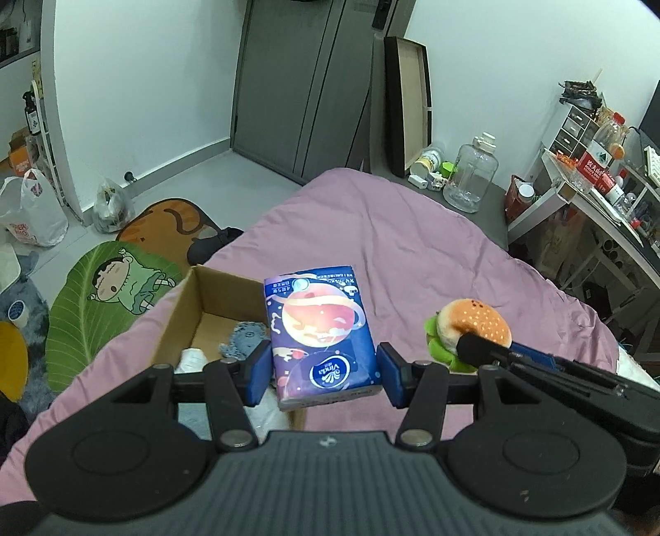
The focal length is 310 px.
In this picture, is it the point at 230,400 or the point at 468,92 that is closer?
the point at 230,400

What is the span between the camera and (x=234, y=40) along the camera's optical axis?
1113mm

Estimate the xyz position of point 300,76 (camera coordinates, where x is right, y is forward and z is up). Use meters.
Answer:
(-0.116, 1.156, 0.877)

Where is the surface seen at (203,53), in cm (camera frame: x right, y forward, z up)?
(-55.2, 102.6, 98.9)

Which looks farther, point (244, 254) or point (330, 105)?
point (330, 105)

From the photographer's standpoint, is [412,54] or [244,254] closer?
[244,254]

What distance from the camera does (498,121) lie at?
866 mm

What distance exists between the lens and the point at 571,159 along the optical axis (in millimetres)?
662

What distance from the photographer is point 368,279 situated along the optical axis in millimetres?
494

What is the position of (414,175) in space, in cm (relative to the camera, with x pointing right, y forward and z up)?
(25.9, 84.1, 29.0)

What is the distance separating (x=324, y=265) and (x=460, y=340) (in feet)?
1.119

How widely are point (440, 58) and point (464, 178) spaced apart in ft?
1.706

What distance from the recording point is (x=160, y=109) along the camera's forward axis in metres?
1.044

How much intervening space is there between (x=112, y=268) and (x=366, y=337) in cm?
109.6

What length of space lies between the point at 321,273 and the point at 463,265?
493 millimetres

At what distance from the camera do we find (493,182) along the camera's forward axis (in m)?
1.006

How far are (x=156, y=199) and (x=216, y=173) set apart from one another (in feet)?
1.159

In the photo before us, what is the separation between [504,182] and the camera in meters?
0.981

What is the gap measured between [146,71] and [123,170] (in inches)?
17.12

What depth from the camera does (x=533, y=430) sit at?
53 mm

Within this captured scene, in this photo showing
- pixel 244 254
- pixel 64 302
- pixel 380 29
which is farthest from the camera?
pixel 380 29

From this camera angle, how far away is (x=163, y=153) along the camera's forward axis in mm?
1210

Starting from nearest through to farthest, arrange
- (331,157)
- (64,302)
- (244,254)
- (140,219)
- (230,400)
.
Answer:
1. (230,400)
2. (244,254)
3. (64,302)
4. (140,219)
5. (331,157)
